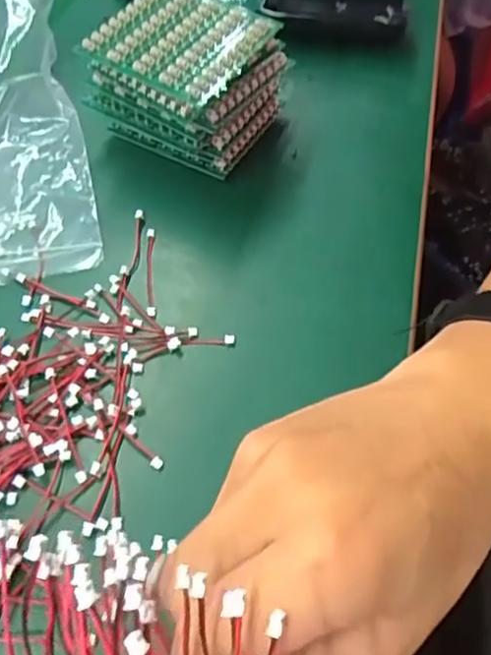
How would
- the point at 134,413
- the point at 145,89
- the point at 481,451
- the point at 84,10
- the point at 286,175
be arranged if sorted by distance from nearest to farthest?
the point at 481,451
the point at 134,413
the point at 145,89
the point at 286,175
the point at 84,10

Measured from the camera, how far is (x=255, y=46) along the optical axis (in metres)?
0.344

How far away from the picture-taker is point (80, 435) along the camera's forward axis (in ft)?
0.994

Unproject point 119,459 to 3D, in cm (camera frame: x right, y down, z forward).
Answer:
(-5.5, 5.7, 29.8)

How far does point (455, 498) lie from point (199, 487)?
13.9 centimetres

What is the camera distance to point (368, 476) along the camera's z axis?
0.555ft

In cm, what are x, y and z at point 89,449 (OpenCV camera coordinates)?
(-6.9, 5.3, 30.1)

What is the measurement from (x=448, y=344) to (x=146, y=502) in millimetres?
148

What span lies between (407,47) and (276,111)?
133mm

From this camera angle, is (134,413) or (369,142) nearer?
(134,413)

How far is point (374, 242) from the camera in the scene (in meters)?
0.367

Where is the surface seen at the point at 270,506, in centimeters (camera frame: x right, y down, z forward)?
(0.7, 4.5, 16.7)

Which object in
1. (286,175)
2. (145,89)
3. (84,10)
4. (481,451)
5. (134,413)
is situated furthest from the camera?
(84,10)

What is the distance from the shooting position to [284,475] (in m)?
0.167

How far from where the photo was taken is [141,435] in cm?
30.4

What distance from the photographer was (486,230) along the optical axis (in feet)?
2.635

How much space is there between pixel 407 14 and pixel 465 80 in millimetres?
1106

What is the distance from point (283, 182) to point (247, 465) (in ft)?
0.815

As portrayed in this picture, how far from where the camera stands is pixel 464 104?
1.460 metres

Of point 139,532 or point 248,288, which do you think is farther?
point 248,288

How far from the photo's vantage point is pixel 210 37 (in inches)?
13.51

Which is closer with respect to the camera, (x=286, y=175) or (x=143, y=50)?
(x=143, y=50)

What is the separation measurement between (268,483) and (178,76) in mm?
242
